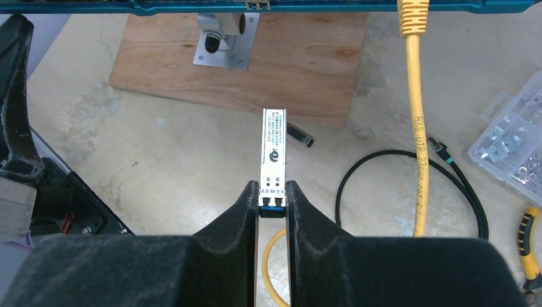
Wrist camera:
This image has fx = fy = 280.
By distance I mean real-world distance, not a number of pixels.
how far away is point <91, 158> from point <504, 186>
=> approximately 66.2 cm
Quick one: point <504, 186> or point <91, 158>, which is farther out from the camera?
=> point <91, 158>
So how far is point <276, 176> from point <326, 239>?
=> approximately 6.7 cm
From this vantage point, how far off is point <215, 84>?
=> approximately 45.8 cm
